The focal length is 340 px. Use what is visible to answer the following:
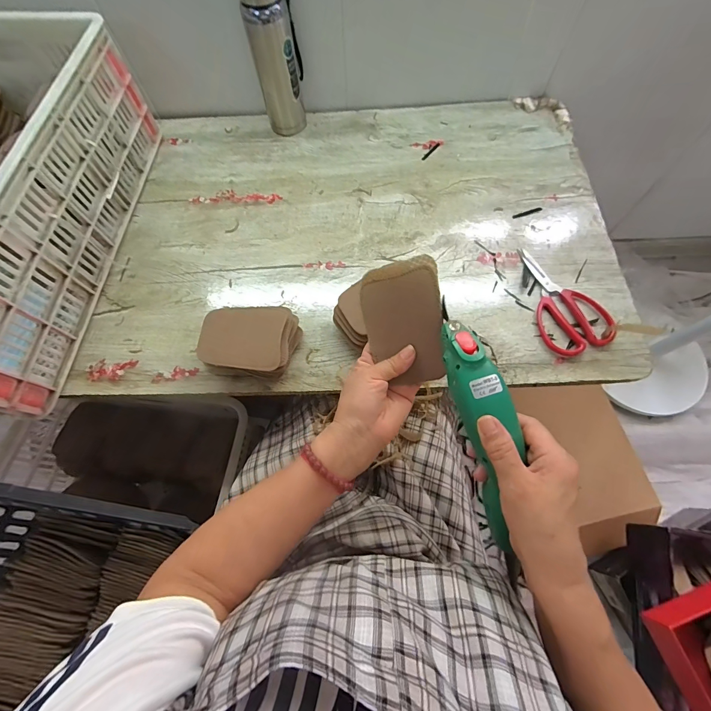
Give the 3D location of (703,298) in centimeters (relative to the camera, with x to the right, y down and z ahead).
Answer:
(114.5, -18.7, 111.9)

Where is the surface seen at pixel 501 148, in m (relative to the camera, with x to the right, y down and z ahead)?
(0.284, -0.402, 0.660)

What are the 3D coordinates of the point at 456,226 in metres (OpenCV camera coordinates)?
(0.176, -0.226, 0.593)

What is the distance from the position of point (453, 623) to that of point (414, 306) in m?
0.26

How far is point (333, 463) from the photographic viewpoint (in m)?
0.33

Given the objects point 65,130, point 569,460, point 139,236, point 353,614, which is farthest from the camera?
point 139,236

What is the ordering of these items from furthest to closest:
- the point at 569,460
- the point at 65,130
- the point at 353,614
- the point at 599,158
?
the point at 599,158
the point at 65,130
the point at 569,460
the point at 353,614

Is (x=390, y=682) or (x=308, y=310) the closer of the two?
(x=390, y=682)

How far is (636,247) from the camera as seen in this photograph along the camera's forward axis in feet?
3.84

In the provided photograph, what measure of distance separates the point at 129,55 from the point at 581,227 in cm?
89.3

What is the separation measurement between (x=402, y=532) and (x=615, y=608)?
814 millimetres

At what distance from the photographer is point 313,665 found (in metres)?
0.16

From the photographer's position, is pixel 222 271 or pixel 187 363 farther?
pixel 222 271

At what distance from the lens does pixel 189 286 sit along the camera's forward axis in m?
0.56

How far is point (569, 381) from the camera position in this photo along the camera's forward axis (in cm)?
48.0

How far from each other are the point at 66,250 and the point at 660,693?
1.25 metres

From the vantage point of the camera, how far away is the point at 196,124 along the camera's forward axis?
2.398ft

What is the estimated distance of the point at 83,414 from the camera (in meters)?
0.76

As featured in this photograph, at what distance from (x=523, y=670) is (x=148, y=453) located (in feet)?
2.42

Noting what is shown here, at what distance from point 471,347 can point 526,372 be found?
250 mm

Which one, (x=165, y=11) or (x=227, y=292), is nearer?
(x=227, y=292)

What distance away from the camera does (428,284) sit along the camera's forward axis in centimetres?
32.3

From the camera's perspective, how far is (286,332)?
0.46 meters
